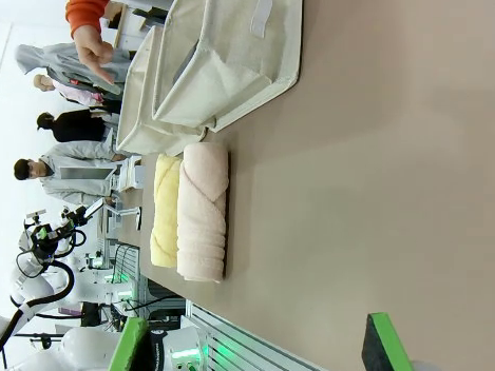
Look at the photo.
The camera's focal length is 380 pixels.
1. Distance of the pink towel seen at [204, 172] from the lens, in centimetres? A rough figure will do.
It's 56 cm away.
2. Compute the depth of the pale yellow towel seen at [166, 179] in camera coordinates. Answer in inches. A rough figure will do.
It's about 28 in away.
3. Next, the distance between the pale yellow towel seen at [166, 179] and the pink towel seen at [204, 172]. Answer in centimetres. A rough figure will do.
Around 18 cm.
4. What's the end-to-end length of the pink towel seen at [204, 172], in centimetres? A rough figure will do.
Roughly 21 cm.
